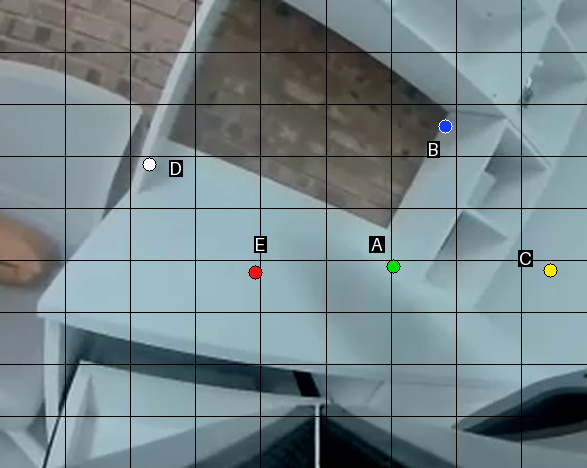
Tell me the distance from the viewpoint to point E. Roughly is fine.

46 centimetres.

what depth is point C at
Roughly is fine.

86 centimetres.

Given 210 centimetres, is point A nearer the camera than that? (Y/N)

Y.

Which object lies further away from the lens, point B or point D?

Point B.

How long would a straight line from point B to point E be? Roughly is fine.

77 centimetres.

